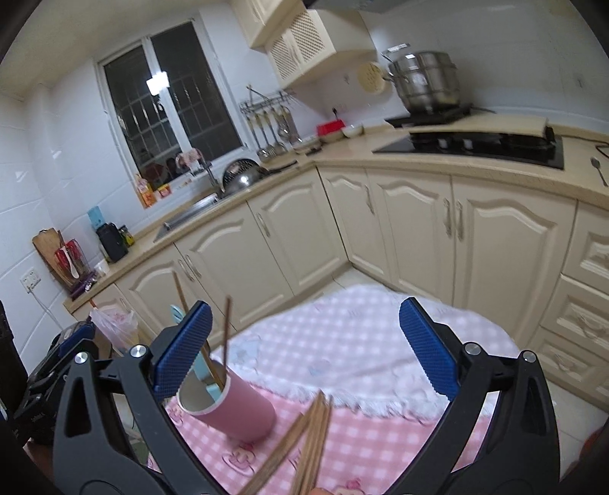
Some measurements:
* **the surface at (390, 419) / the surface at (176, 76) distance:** 2.1 metres.
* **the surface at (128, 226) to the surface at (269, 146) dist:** 1.2 metres.
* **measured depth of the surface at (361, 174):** 1.0 metres.
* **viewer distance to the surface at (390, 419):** 0.2 metres.
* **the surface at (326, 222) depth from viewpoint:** 1.4 metres.
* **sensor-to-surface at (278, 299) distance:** 1.4 metres.
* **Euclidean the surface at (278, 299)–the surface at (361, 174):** 0.9 metres.
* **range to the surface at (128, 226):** 1.3 metres.
